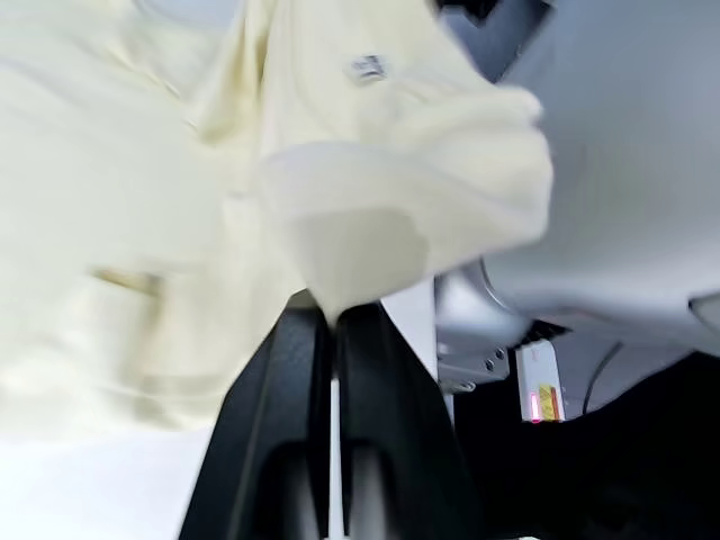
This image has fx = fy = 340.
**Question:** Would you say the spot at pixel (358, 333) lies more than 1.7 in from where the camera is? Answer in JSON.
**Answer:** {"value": true}

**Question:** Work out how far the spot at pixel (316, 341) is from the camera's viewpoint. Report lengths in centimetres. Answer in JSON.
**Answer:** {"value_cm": 6.7}

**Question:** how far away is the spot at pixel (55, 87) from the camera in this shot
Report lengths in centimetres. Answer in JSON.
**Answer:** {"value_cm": 20.6}

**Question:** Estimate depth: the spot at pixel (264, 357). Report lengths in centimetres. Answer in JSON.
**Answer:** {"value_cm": 6.5}

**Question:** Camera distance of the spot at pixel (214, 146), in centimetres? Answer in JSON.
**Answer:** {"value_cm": 20.9}

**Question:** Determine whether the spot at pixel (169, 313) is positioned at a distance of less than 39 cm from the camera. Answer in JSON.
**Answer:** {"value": true}

